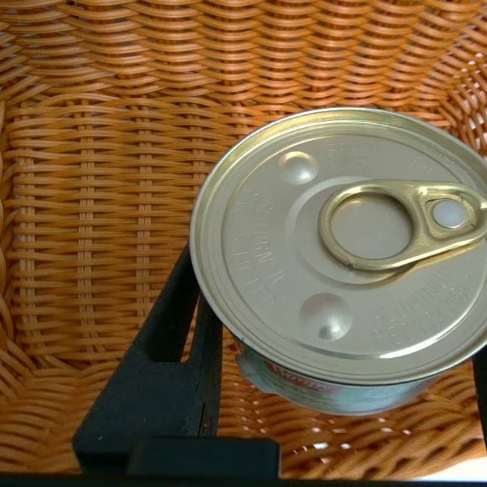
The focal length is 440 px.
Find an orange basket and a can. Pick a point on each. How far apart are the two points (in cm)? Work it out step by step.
Orange basket: at (59, 109), depth ≈ 19.3 cm
Can: at (360, 237), depth ≈ 9.4 cm
Offset across the image ≈ 13.4 cm
Depth offset = 19.3 − 9.4 = 9.9 cm
Distance = √(offset across the image² + depth offset²) = √(13.4² + 9.9²) = 16.7 cm
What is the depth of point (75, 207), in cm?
19.1
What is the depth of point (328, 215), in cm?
9.5
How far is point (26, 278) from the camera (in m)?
0.18
